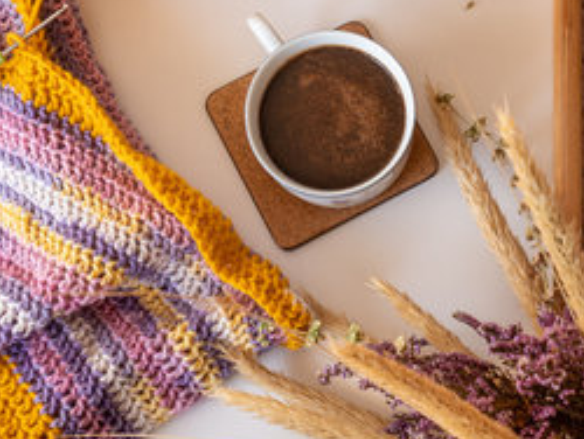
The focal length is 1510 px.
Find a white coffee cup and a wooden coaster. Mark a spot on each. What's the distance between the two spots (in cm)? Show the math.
White coffee cup: at (269, 73), depth ≈ 81.0 cm
Wooden coaster: at (274, 197), depth ≈ 83.0 cm
Difference across the image ≈ 6.6 cm
Depth difference = 83.0 - 81.0 = 2.0 cm
Straight-line distance = √(difference across the image² + depth difference²) = √(6.6² + 2.0²) = 6.9 cm
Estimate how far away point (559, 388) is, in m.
0.692
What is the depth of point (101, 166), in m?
0.807
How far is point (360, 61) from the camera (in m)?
0.816
